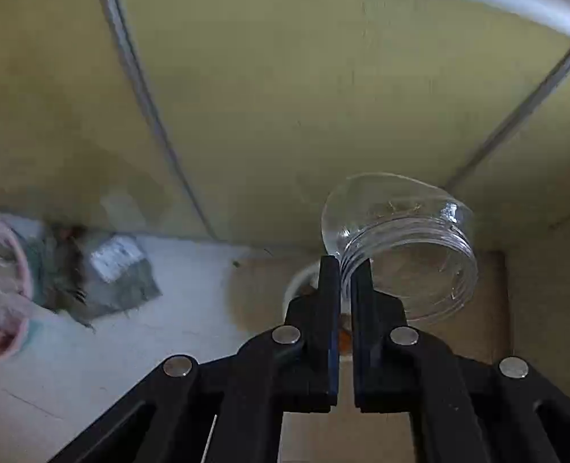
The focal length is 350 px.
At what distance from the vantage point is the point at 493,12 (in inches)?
6.15

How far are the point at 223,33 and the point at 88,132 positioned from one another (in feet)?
0.733

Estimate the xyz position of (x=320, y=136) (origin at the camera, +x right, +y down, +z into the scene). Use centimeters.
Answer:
(3.2, -8.9, 32.0)

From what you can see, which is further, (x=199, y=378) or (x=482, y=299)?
(x=482, y=299)

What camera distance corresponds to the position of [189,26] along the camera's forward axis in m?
0.198

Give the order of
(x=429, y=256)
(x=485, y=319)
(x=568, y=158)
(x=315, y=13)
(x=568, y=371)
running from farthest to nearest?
(x=485, y=319) → (x=568, y=371) → (x=568, y=158) → (x=315, y=13) → (x=429, y=256)

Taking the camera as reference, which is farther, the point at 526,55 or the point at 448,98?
the point at 448,98

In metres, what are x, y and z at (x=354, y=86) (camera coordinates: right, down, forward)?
(0.051, -0.110, 0.248)

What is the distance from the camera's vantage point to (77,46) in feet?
0.690

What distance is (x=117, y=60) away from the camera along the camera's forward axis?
0.230m

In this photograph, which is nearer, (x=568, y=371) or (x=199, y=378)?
(x=199, y=378)

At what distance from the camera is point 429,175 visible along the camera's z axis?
38.4 cm

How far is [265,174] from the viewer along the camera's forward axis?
0.414 metres

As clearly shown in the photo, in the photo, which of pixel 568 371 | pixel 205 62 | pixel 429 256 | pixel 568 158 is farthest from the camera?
pixel 568 371

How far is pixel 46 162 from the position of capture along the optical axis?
0.415 m

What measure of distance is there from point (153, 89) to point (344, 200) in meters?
0.209

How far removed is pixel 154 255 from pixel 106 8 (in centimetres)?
59.4

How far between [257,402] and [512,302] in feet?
2.600

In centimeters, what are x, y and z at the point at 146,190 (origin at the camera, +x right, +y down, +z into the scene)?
(-20.4, -5.3, 48.6)

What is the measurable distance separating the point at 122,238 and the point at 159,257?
0.089 meters

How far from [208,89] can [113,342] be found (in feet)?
2.005

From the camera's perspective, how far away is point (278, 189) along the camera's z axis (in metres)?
0.450

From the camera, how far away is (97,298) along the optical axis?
0.646m
